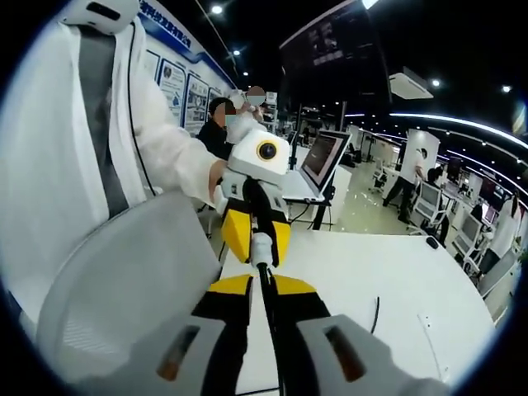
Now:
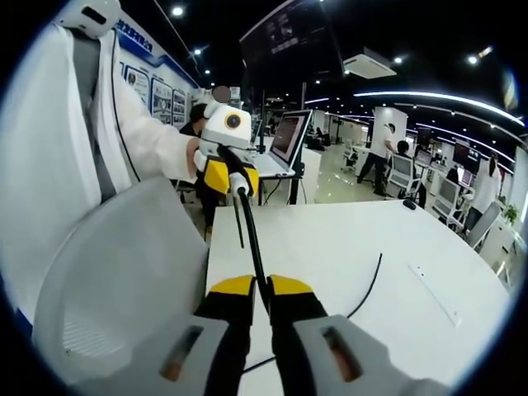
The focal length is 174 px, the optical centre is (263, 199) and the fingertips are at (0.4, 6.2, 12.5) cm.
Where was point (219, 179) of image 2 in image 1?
[236, 241]
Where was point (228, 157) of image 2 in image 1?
[254, 200]
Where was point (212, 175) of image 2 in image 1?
[229, 231]
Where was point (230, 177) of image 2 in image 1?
[252, 240]
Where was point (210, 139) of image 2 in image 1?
[237, 169]
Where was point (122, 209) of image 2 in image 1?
[133, 226]
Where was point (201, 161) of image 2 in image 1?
[221, 202]
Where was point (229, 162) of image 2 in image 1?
[255, 207]
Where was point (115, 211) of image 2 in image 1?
[127, 226]
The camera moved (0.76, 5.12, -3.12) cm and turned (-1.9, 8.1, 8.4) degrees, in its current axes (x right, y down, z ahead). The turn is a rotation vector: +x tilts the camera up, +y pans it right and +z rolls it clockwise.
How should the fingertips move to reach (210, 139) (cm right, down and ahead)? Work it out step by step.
Same point in image 1: (237, 169)
Lens distortion: too large to triangulate
Depth ≈ 24.8 cm
Right of the camera ≈ -8.2 cm
Down from the camera ≈ -9.2 cm
Offset = (right, down, depth) - fingertips = (-8.2, -9.2, 24.8) - (0.4, 6.2, 12.5) = (-8.6, -15.4, 12.3) cm
Between the fingers? no
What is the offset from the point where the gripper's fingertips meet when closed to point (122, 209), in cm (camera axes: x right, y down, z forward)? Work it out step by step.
Same point in image 1: (133, 226)
Lens distortion: too large to triangulate
Depth ≈ 21.6 cm
Right of the camera ≈ -23.2 cm
Down from the camera ≈ 1.7 cm
Offset = (right, down, depth) - fingertips = (-23.2, 1.7, 21.6) - (0.4, 6.2, 12.5) = (-23.6, -4.5, 9.1) cm
Between the fingers? no
